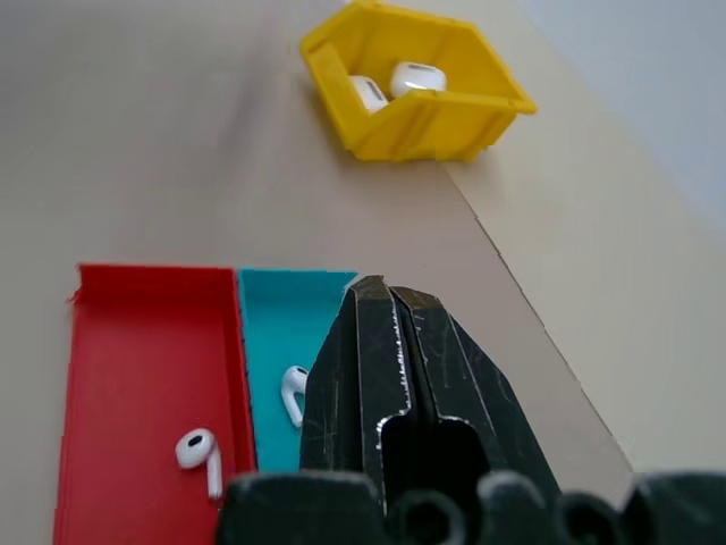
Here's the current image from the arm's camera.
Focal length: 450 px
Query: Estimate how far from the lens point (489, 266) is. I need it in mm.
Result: 370 mm or so.
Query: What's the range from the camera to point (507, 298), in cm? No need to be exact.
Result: 36 cm or so.
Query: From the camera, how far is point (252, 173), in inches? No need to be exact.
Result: The camera is 13 in from point (252, 173).
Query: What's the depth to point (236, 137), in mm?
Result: Estimated at 337 mm.
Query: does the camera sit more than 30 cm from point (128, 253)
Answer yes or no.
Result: no
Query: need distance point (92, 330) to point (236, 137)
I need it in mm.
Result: Just about 180 mm.
